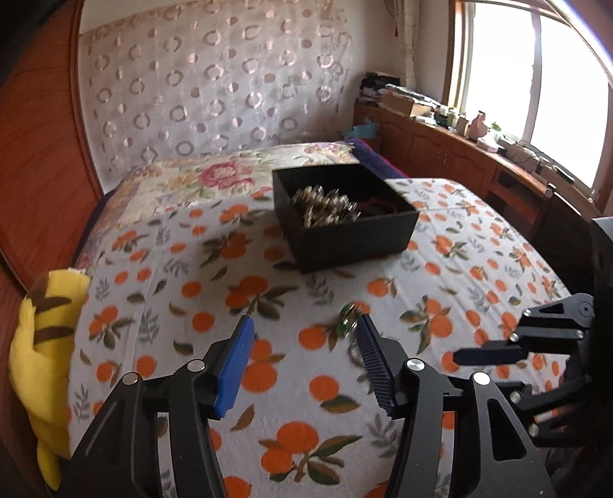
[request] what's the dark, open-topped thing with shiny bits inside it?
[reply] a black box
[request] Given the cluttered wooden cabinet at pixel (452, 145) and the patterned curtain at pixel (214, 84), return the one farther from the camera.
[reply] the patterned curtain
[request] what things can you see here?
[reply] there's a table with a patterned cloth, a black box of shiny items, a small green and silvery item, a yellow plush-looking thing, a cluttered wooden cabinet, a curtain, a window and robot grippers.
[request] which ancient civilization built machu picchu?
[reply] the inca built machu picchu in the 15th century.
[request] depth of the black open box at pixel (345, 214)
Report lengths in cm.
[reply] 20.1cm
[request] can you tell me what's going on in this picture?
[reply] a black robot gripper with blue tips reaches over a table covered in an orange fruit print cloth, where a small green and silvery item lies near a black box, with another robot arm at the right.
